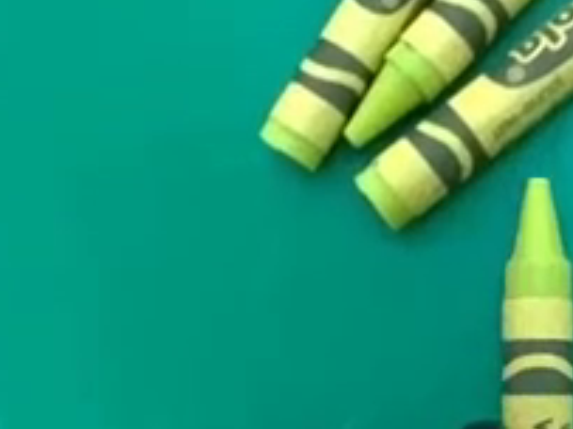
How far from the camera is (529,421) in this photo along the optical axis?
0.091 m

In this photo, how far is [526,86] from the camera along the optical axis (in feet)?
0.314

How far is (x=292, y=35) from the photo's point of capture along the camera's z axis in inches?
4.27

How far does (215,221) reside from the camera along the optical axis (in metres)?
0.107

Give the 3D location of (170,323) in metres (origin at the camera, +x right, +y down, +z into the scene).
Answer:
(-0.013, 0.012, 0.107)

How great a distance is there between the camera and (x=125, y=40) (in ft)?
0.377

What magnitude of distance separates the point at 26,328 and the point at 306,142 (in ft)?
0.130

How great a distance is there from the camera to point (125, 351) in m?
0.108

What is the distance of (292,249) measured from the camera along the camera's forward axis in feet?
0.341

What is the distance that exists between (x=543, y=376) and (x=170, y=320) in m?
0.042

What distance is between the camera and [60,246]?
4.43 inches

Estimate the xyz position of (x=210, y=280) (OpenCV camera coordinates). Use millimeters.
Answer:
(-8, 8, 106)

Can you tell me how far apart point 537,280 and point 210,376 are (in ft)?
0.124

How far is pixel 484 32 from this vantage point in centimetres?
10.0

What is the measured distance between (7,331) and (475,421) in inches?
2.18

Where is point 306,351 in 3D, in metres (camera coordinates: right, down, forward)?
(0.002, 0.015, 0.101)

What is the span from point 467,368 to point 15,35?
6.7 centimetres

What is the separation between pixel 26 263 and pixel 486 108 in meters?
0.056
